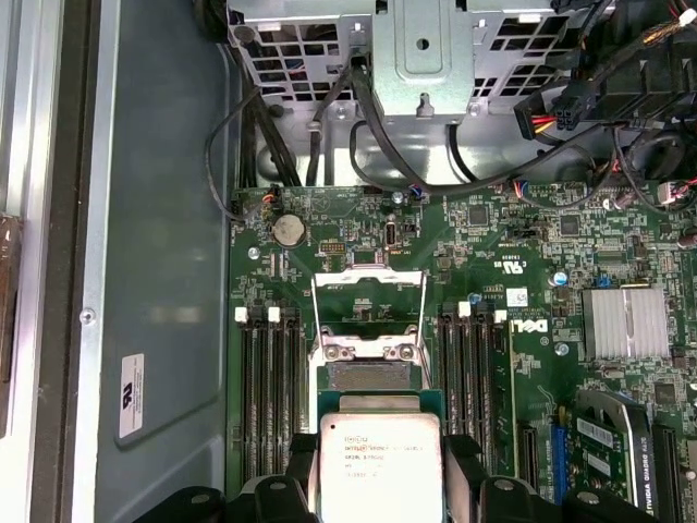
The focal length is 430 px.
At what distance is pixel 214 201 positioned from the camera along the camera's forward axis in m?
0.26

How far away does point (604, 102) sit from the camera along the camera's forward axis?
21.4 cm

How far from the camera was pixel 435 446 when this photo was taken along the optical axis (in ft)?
0.48

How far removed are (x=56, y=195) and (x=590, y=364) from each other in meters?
0.29

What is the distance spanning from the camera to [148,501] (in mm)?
181

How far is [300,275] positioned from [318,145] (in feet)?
0.31

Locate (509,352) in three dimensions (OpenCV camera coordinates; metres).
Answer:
(0.090, 0.047, 0.240)

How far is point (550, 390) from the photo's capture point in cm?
26.6

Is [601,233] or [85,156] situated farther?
[601,233]

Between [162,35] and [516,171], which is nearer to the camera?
[162,35]

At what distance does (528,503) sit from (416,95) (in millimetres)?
174

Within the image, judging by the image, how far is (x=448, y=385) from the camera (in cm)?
26.6

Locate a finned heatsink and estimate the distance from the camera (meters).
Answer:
(627, 323), 0.258 meters

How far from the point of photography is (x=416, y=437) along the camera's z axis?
146 mm

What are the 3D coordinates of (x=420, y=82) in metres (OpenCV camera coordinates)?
(0.035, -0.089, 0.205)

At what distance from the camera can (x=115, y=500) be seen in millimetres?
156

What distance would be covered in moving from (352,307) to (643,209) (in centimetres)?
19.8

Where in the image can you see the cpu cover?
[342,279]

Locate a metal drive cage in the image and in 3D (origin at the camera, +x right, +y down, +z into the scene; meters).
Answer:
(419, 49), at (0.035, -0.107, 0.211)
